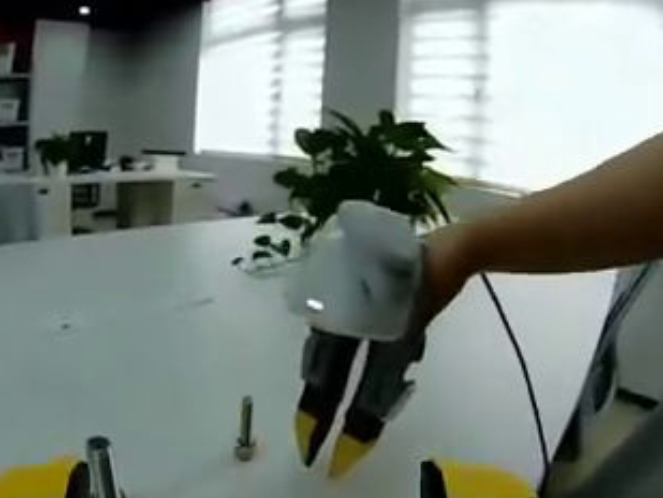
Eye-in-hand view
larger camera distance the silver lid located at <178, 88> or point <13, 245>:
silver lid not visible
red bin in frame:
NO
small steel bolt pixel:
<247, 428>
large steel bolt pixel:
<104, 471>
